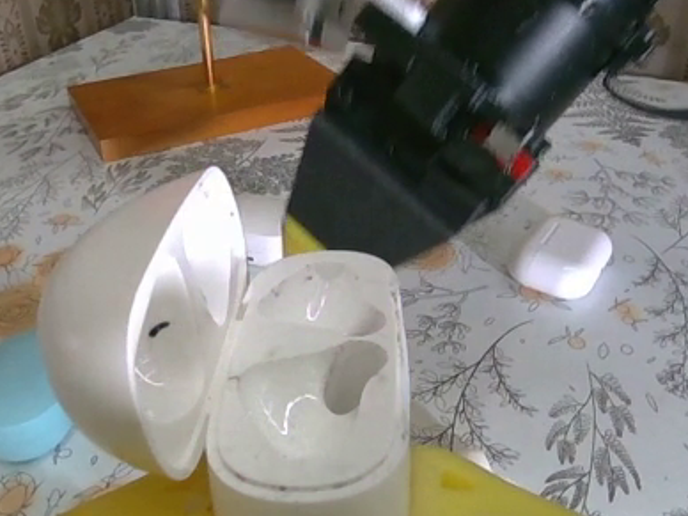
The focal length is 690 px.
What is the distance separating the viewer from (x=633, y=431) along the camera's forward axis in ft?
0.962

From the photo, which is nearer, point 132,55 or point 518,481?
point 518,481

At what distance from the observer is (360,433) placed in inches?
2.65

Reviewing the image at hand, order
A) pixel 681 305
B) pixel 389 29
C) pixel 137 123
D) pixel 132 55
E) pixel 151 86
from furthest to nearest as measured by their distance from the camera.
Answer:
pixel 132 55
pixel 151 86
pixel 137 123
pixel 681 305
pixel 389 29

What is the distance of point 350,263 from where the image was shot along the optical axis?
94 millimetres

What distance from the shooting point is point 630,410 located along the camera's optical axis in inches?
11.90

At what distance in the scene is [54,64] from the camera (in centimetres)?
65.9

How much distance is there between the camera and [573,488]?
269 millimetres

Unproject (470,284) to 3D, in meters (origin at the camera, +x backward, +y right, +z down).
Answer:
(-0.374, 0.067, 0.014)

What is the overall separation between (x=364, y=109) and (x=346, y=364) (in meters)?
0.152

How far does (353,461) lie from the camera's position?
0.064 meters

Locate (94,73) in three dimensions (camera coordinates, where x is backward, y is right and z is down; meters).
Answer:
(-0.641, -0.237, -0.176)

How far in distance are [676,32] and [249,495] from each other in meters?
0.715

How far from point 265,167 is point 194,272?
0.408 m

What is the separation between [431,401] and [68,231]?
24.6 centimetres

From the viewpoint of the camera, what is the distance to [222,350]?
3.15 inches

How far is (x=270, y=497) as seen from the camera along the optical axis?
6.1 cm

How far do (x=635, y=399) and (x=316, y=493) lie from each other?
28.1 centimetres

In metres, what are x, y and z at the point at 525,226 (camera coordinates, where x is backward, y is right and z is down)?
(-0.423, 0.110, -0.020)

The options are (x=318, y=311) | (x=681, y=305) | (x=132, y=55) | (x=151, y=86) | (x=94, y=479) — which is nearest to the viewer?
(x=318, y=311)

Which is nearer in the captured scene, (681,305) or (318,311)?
(318,311)

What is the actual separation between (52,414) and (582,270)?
0.256m
